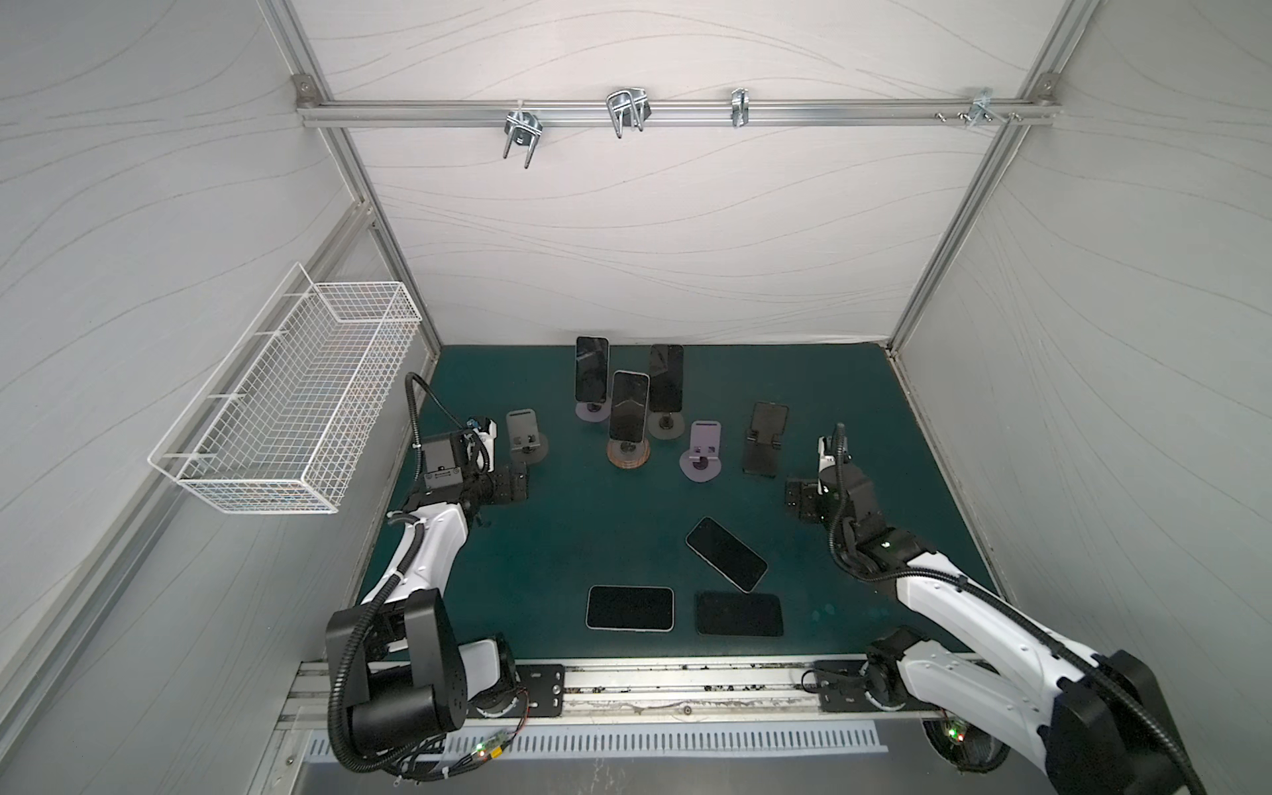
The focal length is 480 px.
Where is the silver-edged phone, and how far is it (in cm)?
(739, 563), 89.4 cm
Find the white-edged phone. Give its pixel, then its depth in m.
(619, 607), 0.825 m
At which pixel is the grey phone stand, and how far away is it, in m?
(528, 445), 0.995 m
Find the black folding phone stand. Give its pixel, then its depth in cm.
(763, 442), 100.1 cm
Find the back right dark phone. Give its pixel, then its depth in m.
(666, 366), 1.008 m
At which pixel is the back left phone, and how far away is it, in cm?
(591, 375), 104.5 cm
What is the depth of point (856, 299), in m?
1.180
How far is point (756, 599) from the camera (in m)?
0.845
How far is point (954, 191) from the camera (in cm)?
97.0
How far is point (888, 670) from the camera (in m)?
0.660
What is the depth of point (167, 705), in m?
0.548
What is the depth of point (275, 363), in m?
0.695
